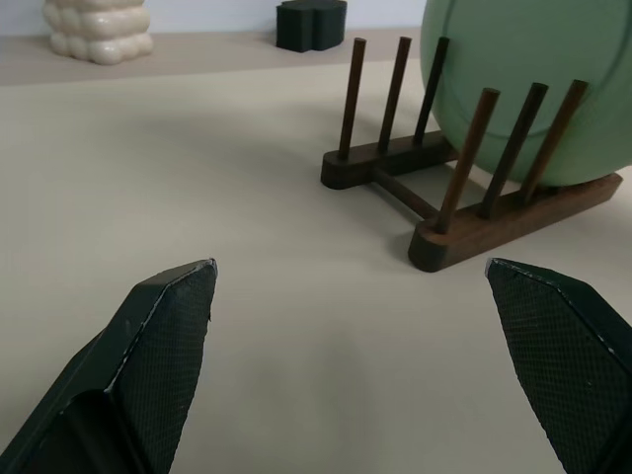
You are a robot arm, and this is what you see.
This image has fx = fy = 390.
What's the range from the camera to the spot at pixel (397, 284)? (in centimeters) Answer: 19.6
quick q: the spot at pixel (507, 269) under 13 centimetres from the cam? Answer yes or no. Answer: yes
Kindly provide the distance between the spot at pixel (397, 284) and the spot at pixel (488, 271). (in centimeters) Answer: 9.3
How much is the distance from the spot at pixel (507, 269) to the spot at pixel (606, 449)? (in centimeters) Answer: 4.1
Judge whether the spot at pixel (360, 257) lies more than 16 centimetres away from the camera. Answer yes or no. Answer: yes
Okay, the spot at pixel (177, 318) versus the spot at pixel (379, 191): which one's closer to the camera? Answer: spot at pixel (177, 318)
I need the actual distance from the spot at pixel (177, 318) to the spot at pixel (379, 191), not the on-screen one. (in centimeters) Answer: 21.6
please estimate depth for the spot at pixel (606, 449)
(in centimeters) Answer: 6.2
